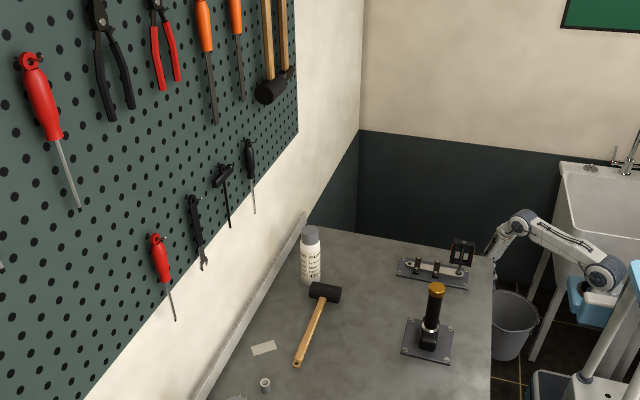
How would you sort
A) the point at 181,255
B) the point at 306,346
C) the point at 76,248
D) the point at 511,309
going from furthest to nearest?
the point at 511,309 → the point at 306,346 → the point at 181,255 → the point at 76,248

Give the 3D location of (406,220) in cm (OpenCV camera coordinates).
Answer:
(52.2, 12.4, 289.9)

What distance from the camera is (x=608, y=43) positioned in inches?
82.27

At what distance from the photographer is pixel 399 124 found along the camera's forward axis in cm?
258.8

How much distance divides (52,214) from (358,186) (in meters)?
2.288

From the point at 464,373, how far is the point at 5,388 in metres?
1.089

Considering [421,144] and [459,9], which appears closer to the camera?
[459,9]

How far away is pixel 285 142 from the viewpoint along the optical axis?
1524mm

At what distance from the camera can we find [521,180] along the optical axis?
2541mm

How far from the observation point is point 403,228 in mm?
2938

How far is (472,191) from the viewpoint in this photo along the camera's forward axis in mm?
2662

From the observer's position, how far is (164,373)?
1070mm

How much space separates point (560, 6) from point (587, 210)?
97.5cm

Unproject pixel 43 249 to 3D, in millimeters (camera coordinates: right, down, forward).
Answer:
(-382, 68, 664)

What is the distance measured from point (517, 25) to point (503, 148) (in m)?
0.611

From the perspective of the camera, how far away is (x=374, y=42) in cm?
239.4

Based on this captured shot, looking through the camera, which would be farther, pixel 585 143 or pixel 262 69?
pixel 585 143

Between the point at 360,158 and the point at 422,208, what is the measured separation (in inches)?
18.56

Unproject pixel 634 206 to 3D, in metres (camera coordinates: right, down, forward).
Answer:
(1.498, 0.031, 2.287)

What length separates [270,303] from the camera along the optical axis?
1.548 m

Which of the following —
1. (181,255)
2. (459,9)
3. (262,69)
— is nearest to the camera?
(181,255)

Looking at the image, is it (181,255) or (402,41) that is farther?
(402,41)

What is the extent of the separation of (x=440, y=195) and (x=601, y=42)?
3.507 ft
